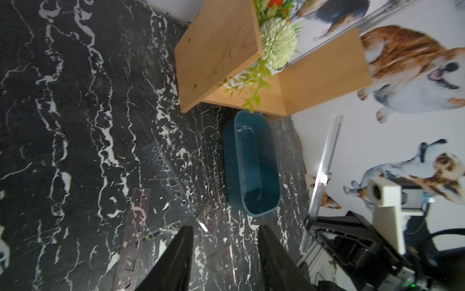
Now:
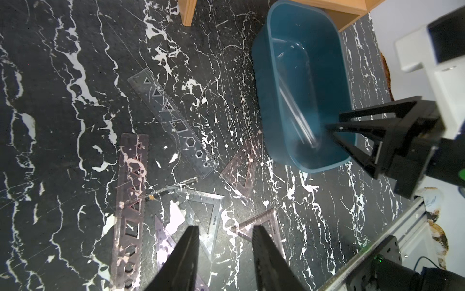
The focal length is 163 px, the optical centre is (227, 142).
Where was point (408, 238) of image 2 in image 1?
[314, 263]
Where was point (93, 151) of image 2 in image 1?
[110, 201]
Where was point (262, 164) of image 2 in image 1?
[224, 209]
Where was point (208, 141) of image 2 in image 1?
[190, 193]
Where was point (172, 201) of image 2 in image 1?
[161, 240]
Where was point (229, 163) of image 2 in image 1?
[203, 209]
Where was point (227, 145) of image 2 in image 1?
[202, 196]
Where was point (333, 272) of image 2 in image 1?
out of view
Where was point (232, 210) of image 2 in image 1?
[202, 246]
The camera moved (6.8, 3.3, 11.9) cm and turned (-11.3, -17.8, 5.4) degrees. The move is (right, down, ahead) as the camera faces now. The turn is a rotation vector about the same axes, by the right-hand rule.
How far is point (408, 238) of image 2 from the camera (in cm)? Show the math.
Same point in image 1: (314, 263)
Lens distortion: small, but non-square pixels can throw off triangulation
Estimated depth ≈ 44.0 cm
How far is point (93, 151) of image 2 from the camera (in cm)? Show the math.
Same point in image 1: (110, 201)
Lens distortion: small
With the camera's turn undone = (110, 201) rotated by (11.3, 17.8, -5.4) degrees = (181, 167)
Parallax in x = 181 - 93 = 88 px
Pixels from centre = 181 - 227 = -46 px
Depth = (focal length · move right - pixels from centre · move ahead) / parallax = (163 · 6.8 - (-46) · 11.9) / 88 = (1108.4 - (-547.4)) / 88 = 1655.8 / 88 = 18.8 cm
